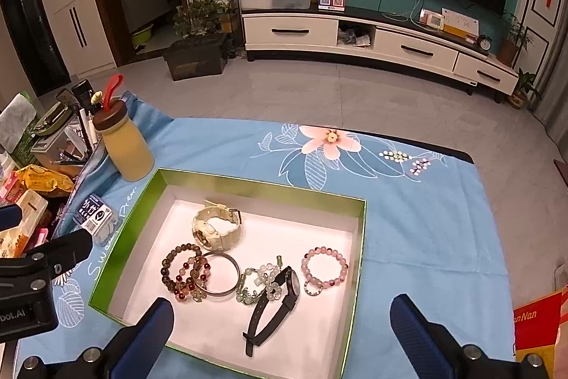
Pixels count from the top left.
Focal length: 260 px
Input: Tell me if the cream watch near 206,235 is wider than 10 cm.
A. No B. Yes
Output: A
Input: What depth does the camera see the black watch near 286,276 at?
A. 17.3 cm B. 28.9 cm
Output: B
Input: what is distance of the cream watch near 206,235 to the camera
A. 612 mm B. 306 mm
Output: B
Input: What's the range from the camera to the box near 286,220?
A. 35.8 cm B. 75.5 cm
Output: A
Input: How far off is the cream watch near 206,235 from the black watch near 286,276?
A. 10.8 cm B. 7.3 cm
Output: A
